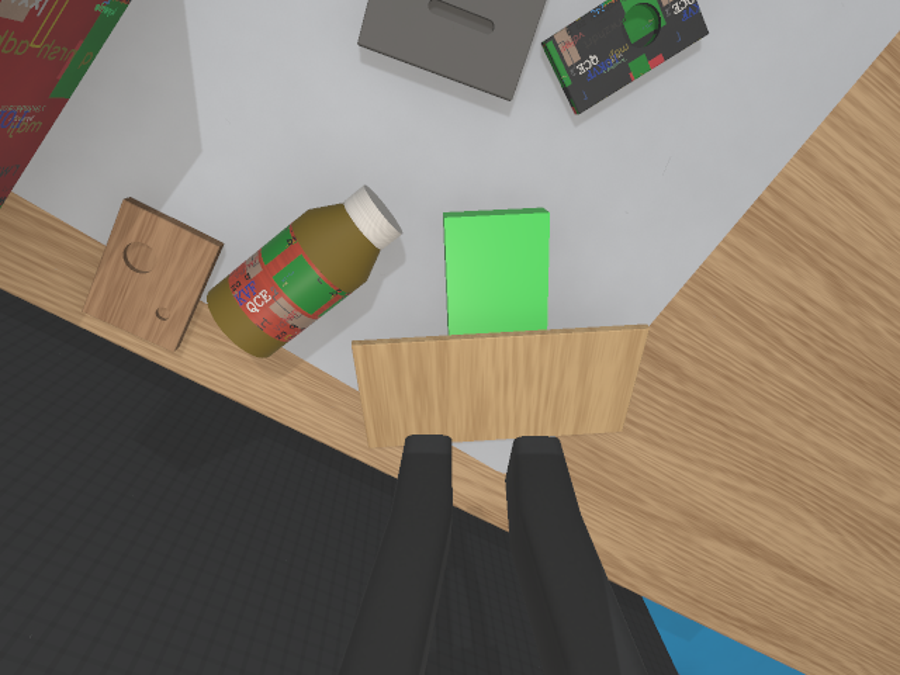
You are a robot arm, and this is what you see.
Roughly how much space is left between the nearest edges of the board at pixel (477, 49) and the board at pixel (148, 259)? roughly 12.3 cm
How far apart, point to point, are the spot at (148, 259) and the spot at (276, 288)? roughly 8.6 cm
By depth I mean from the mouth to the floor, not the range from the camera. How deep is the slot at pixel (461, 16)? roughly 0.4 cm
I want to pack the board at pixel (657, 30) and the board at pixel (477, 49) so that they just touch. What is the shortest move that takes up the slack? roughly 0.6 cm
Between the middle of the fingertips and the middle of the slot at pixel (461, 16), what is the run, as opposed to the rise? roughly 11.1 cm
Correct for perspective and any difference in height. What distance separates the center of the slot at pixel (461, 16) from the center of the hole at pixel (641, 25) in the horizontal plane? roughly 8.6 cm
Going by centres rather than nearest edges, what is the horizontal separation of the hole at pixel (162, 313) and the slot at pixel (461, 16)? roughly 21.6 cm
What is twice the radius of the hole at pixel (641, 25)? roughly 1.9 cm
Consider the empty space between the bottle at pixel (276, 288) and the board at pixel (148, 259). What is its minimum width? roughly 1.0 cm
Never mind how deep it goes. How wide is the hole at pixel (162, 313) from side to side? roughly 0.8 cm
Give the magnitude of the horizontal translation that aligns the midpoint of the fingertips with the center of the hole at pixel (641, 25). roughly 14.5 cm
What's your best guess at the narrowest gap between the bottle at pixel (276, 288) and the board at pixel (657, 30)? roughly 10.6 cm
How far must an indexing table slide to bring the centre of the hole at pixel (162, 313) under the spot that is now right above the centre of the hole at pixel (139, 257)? roughly 3.2 cm
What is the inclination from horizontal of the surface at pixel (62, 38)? roughly 90 deg
